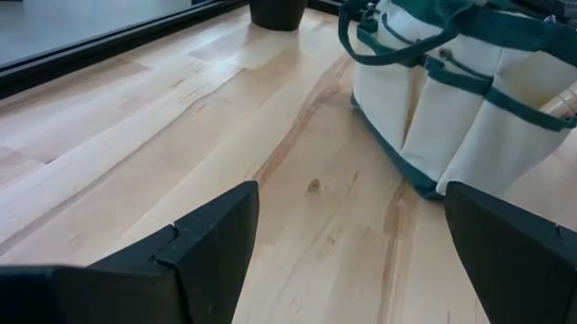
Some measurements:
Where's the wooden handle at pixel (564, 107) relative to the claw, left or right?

right

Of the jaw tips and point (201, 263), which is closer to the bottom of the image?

point (201, 263)

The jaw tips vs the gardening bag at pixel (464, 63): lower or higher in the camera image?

lower

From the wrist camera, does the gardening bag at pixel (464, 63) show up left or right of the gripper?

right

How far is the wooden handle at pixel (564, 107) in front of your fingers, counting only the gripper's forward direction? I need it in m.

0.126 m

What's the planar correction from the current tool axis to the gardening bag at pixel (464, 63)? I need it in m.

0.091 m right, 0.021 m up

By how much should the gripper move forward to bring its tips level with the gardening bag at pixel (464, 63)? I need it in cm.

15.2 cm

